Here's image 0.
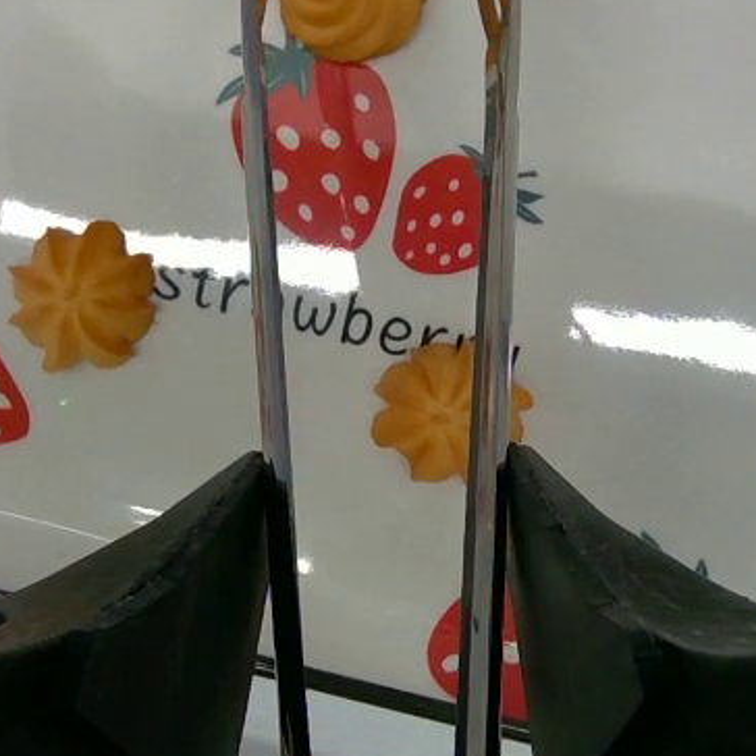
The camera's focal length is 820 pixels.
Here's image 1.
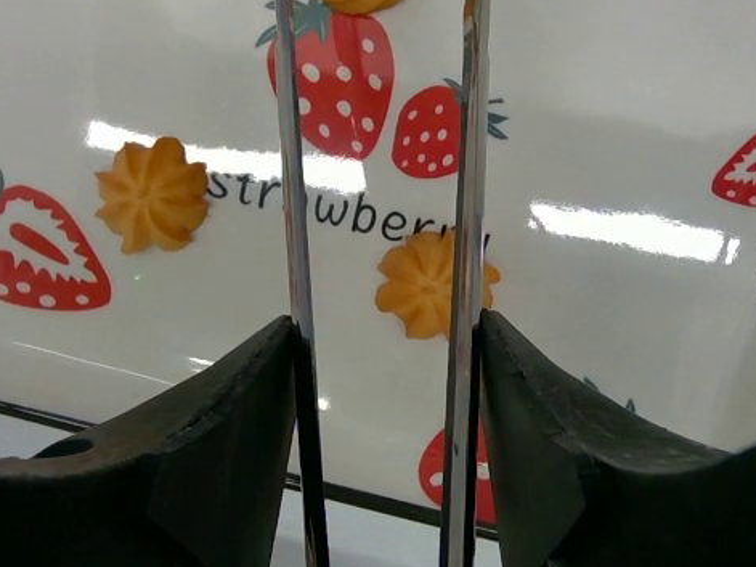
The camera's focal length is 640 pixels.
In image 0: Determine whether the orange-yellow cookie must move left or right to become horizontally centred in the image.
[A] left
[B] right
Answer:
[B]
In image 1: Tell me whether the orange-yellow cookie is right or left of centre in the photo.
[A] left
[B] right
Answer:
[A]
